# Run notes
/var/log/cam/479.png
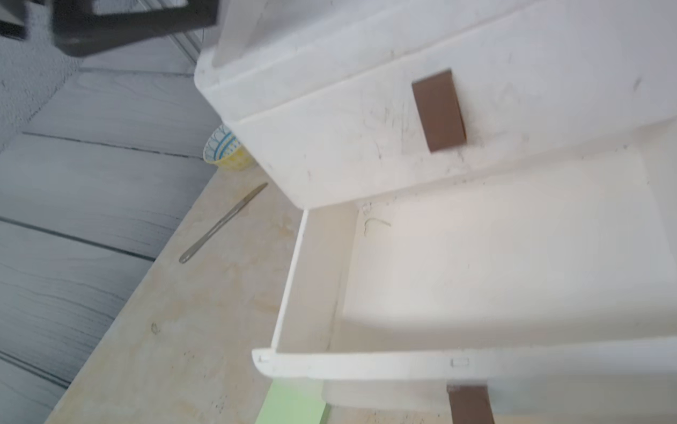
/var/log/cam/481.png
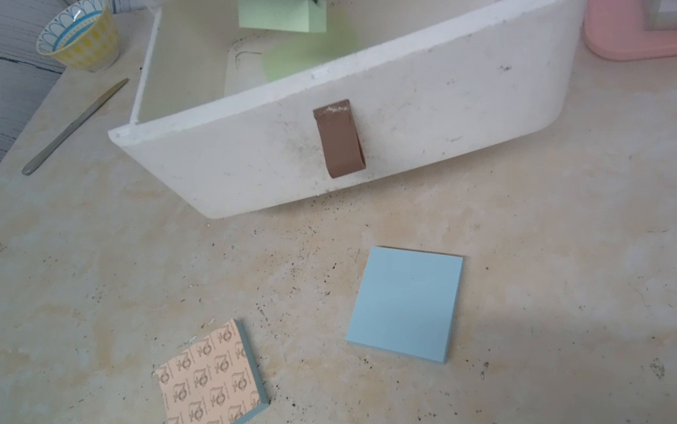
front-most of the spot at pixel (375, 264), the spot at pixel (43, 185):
The spot at pixel (375, 264).
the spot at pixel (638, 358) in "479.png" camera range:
121 mm.
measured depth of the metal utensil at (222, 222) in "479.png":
630 mm.
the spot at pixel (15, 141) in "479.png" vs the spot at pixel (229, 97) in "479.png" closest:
The spot at pixel (229, 97) in "479.png".
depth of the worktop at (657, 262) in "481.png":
210 mm.
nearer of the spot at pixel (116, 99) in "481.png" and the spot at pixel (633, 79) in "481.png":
The spot at pixel (633, 79) in "481.png".
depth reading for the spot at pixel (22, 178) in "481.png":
558 mm.
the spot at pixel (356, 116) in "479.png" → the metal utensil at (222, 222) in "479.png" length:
467 mm.
